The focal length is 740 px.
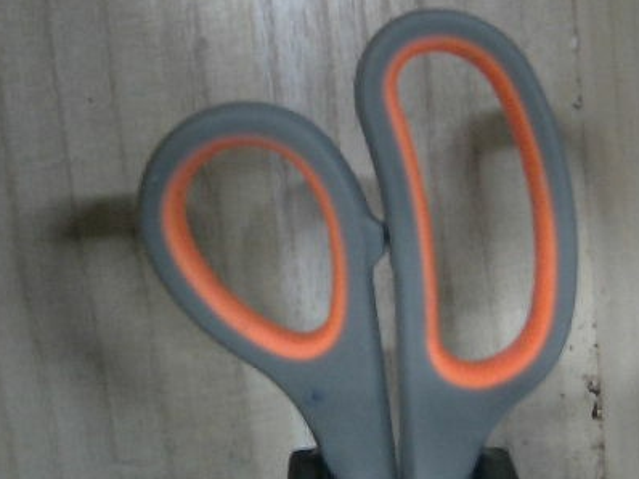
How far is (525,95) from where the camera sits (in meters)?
0.140

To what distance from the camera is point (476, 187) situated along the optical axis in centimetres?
17.9

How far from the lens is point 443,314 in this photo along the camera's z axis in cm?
18.3

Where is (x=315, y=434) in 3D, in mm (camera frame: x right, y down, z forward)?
(-1, 35, 135)

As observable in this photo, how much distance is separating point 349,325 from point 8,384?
99 mm

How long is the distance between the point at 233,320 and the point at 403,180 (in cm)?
3.9

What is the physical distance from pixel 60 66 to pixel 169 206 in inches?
2.64

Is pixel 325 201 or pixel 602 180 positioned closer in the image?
pixel 325 201

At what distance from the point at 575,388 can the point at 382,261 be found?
0.193 ft

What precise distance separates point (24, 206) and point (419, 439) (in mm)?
109

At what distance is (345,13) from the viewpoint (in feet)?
0.567

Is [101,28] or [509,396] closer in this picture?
[509,396]

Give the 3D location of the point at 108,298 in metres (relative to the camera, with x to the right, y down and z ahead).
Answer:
(-0.051, 0.014, 0.183)

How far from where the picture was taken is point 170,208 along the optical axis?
130mm

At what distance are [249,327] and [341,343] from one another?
0.016 meters

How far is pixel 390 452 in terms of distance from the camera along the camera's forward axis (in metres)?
0.137

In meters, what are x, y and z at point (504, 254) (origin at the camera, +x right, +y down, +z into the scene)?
(0.046, 0.004, 0.181)

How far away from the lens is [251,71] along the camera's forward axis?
175 millimetres

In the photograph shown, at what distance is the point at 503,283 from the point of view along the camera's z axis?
7.15 inches

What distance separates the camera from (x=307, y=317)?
0.184 meters
